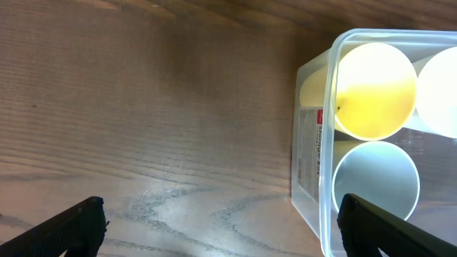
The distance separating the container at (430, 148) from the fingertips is 331 millimeters.
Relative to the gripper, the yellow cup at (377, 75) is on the right.
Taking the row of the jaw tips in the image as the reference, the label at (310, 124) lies above it.
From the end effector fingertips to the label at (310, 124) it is 169 millimeters.
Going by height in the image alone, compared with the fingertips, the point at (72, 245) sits lower.
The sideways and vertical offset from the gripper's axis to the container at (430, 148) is 261 millimeters right and 88 millimeters down.
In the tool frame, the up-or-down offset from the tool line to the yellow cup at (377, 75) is 12 millimeters up.
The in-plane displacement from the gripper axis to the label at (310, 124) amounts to 89 millimeters right and 34 millimeters down.
